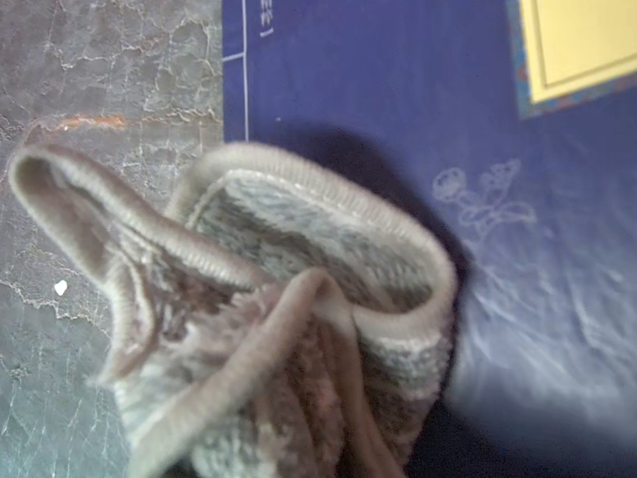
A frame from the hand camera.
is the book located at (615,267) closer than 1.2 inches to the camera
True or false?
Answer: False.
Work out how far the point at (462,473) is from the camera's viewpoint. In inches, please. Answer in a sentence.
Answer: The point at (462,473) sits about 3.3 inches away.
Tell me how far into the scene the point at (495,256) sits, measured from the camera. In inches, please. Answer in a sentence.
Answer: Its depth is about 3.3 inches.
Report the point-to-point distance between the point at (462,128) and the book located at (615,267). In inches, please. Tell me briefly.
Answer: ~1.6 inches
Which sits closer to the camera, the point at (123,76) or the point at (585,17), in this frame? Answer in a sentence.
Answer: The closer one is the point at (585,17).
